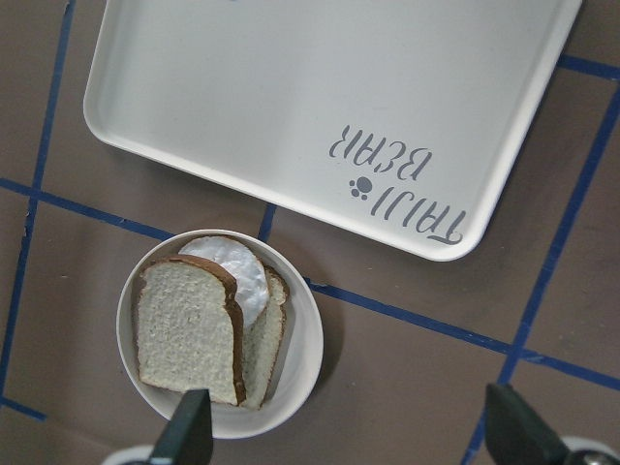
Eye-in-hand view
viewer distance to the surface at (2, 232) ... 46.7cm
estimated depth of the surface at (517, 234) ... 37.6cm
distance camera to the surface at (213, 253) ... 40.2cm
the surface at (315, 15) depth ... 38.2cm
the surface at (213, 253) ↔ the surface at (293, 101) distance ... 15.1cm
